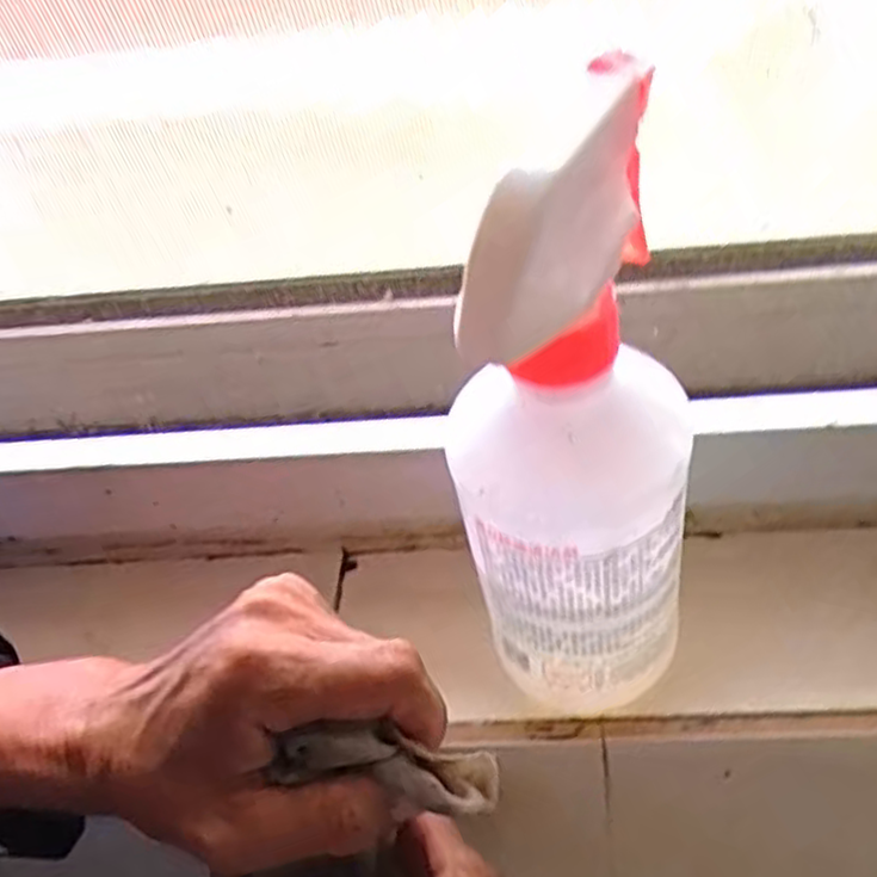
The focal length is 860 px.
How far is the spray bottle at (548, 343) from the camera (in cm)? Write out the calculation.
Edges: (590, 63), (658, 673)
True size ≈ 18.4 cm
Apparent size = √((658 − 590)² + (673 − 63)²) = 614 px
Depth = focal length × true size / apparent size = 860 × 18.4 / 614 = 25.8 cm
